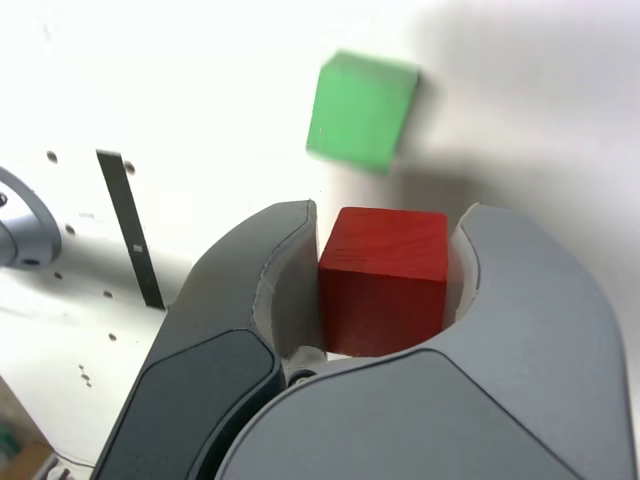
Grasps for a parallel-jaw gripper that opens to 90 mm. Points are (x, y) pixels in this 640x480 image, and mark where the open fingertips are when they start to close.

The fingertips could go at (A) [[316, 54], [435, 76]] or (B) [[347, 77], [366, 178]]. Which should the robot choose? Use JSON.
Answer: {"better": "A", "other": "finger_hits_object"}

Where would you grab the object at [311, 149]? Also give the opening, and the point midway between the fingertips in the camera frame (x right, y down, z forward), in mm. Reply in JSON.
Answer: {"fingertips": [[306, 86], [427, 120]], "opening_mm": 62, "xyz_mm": [24, -68, 192]}

